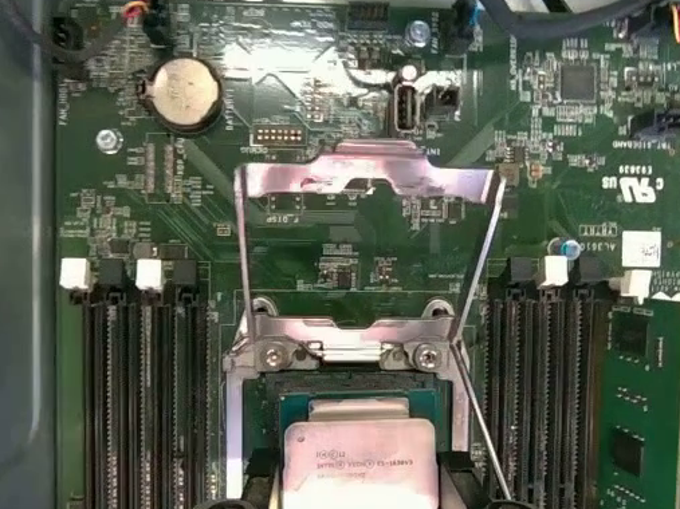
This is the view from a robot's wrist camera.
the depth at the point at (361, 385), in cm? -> 16 centimetres
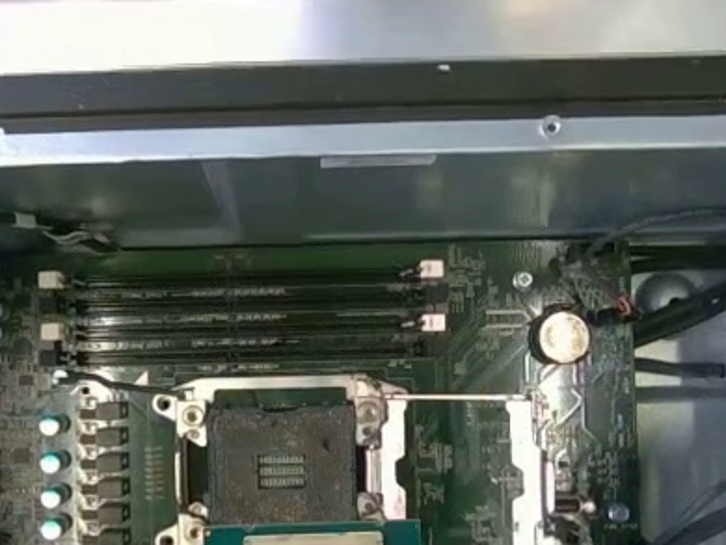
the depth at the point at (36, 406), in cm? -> 28 centimetres
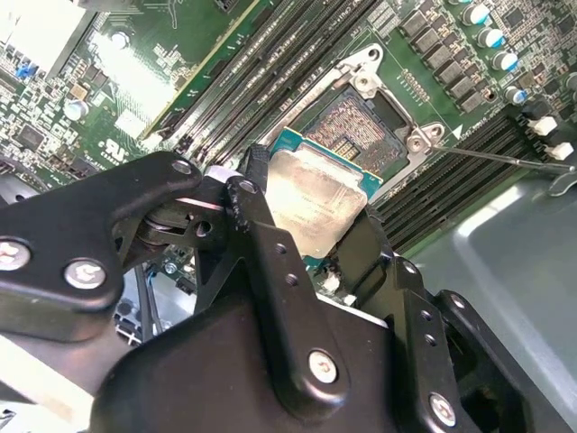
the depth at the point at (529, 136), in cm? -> 19 centimetres
